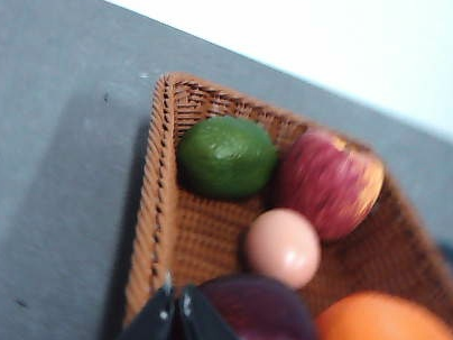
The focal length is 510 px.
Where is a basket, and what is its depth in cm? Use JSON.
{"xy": [196, 236], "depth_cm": 32.8}
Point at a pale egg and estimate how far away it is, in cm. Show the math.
Location: (284, 249)
Edges: (248, 232), (320, 261)
Span in pixels = sqrt((320 - 248)**2 + (261 - 232)**2) = 78 px
True span ~ 4.5 cm
Depth = focal length * true span / span in pixels = 510 * 4.5 / 78 = 29.4 cm
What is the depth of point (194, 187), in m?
0.353
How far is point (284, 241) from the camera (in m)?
0.299
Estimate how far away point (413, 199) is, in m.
0.554
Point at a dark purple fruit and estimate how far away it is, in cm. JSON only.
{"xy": [268, 328], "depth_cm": 20.0}
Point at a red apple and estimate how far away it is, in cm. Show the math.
Location: (331, 184)
Edges: (285, 152), (368, 213)
Span in pixels = sqrt((368 - 285)**2 + (213 - 152)**2) = 103 px
True span ~ 7.1 cm
Depth = focal length * true span / span in pixels = 510 * 7.1 / 103 = 35.2 cm
